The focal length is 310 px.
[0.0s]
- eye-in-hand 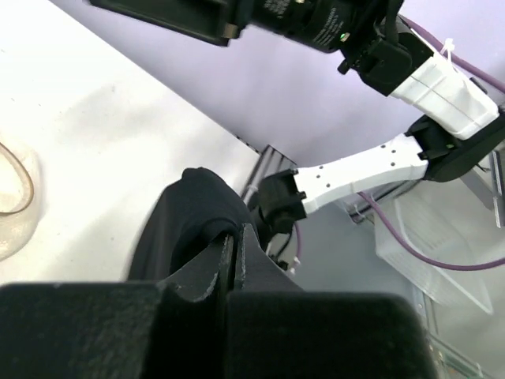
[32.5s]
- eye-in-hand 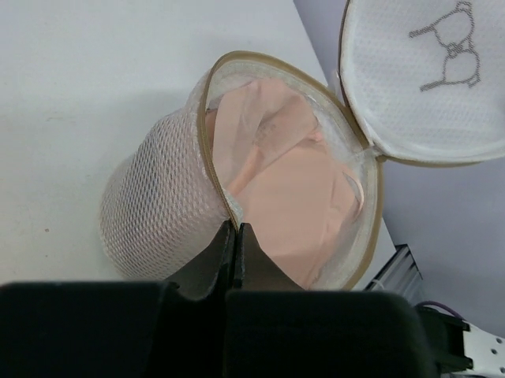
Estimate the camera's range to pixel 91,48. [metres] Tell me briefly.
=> 0.349 m from the camera.
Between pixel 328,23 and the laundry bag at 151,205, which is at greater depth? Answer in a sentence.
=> Pixel 328,23, it's more distant.
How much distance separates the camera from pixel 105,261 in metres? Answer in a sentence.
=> Its depth is about 0.298 m.
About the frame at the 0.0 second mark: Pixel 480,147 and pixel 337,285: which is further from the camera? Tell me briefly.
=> Looks like pixel 337,285.
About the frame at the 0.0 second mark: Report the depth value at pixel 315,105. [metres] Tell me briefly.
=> Somewhere near 0.711 m.
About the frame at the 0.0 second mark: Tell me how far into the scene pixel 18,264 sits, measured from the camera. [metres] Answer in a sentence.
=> The camera is 0.369 m from pixel 18,264.
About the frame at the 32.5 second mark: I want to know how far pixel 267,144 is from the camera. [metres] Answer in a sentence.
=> That's 0.216 m.
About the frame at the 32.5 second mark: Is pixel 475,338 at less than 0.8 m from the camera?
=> yep
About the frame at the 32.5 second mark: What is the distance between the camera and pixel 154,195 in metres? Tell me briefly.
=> About 0.162 m from the camera.
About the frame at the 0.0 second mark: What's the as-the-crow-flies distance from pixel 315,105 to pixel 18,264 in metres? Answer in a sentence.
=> My estimate is 0.619 m.
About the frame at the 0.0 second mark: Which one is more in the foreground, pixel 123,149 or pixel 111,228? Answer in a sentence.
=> Pixel 111,228 is closer.
